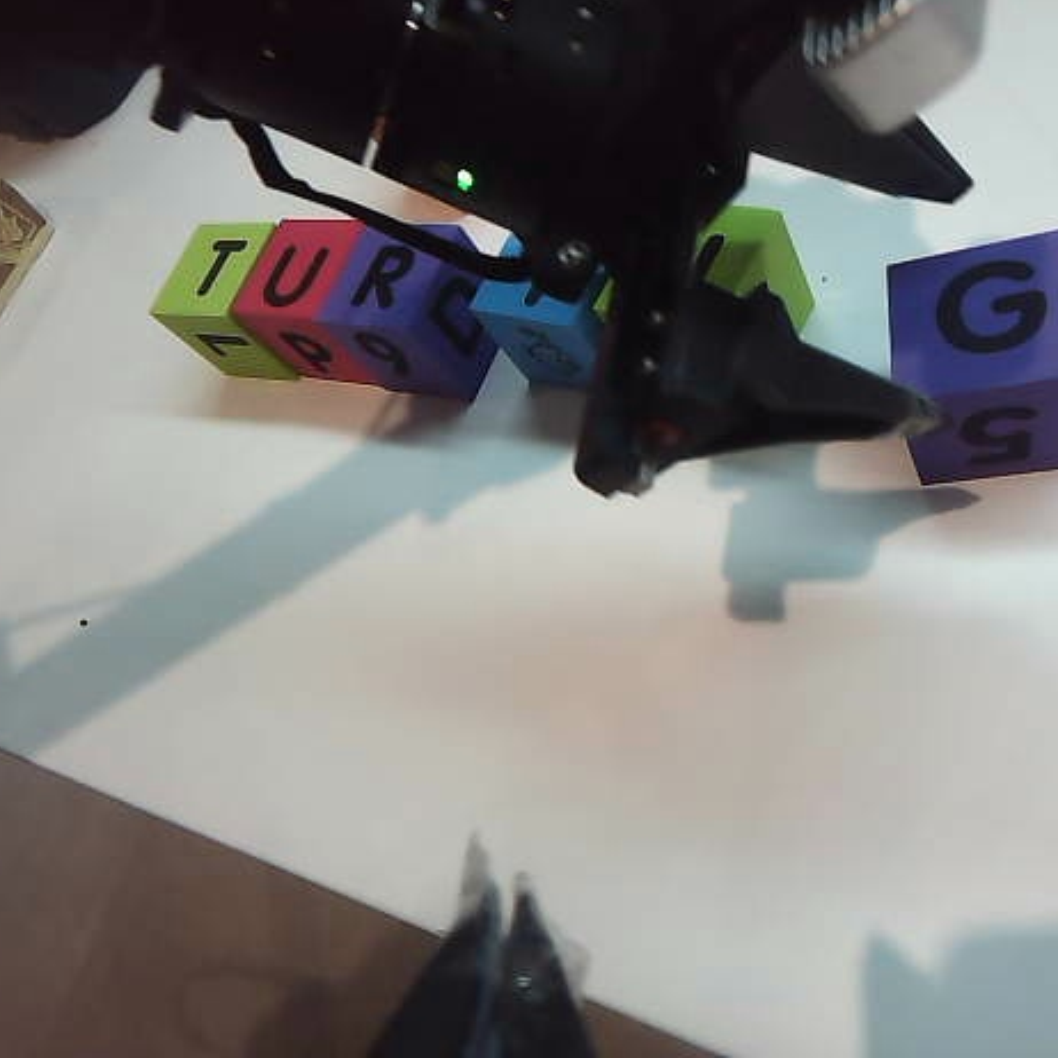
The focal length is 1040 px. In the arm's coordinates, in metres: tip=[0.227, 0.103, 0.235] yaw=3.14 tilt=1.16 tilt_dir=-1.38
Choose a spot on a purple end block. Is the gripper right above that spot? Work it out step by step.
Purple end block: at (399, 314)
Going straight down, the gripper lands: below the picture
Offset right in the picture ~ -0.147 m
Offset up in the picture ~ 0.254 m
Picture right, in the arm's axes = (cos(yaw), sin(yaw)) = (cos(3.14), sin(3.14)) = (-1.000, 0.002)
Picture up, in the arm's axes = (-sin(yaw), cos(yaw)) = (-0.002, -1.000)
Move = offset right * picture right + offset up * picture up = -0.147 * (-1.000, 0.002) + 0.254 * (-0.002, -1.000) = (0.146, -0.254) m
New position = tip + move = (0.227, 0.103) + (0.146, -0.254) = (0.373, -0.151) m
Distance to move = sqrt(0.146**2 + (-0.254)**2) = 0.293 m
Lined up (within 0.02 m)? 0.293 >= 0.02, so no
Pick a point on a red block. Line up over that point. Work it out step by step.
Red block: at (298, 269)
Going straight down, the gripper lands: below the picture
Offset right in the picture ~ -0.202 m
Offset up in the picture ~ 0.296 m
Picture right, in the arm's axes = (cos(yaw), sin(yaw)) = (cos(3.14), sin(3.14)) = (-1.000, 0.002)
Picture up, in the arm's axes = (-sin(yaw), cos(yaw)) = (-0.002, -1.000)
Move = offset right * picture right + offset up * picture up = -0.202 * (-1.000, 0.002) + 0.296 * (-0.002, -1.000) = (0.201, -0.296) m
New position = tip + move = (0.227, 0.103) + (0.201, -0.296) = (0.428, -0.193) m
Distance to move = sqrt(0.201**2 + (-0.296)**2) = 0.358 m
Lined up before the move (within 0.02 m)? 0.358 >= 0.02, so no
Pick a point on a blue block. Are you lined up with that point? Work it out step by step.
Blue block: at (548, 335)
Going straight down, the gripper lands: below the picture
Offset right in the picture ~ -0.088 m
Offset up in the picture ~ 0.233 m
Picture right, in the arm's axes = (cos(yaw), sin(yaw)) = (cos(3.14), sin(3.14)) = (-1.000, 0.002)
Picture up, in the arm's axes = (-sin(yaw), cos(yaw)) = (-0.002, -1.000)
Move = offset right * picture right + offset up * picture up = -0.088 * (-1.000, 0.002) + 0.233 * (-0.002, -1.000) = (0.088, -0.233) m
New position = tip + move = (0.227, 0.103) + (0.088, -0.233) = (0.315, -0.130) m
Distance to move = sqrt(0.088**2 + (-0.233)**2) = 0.249 m
Lined up (within 0.02 m)? 0.249 >= 0.02, so no
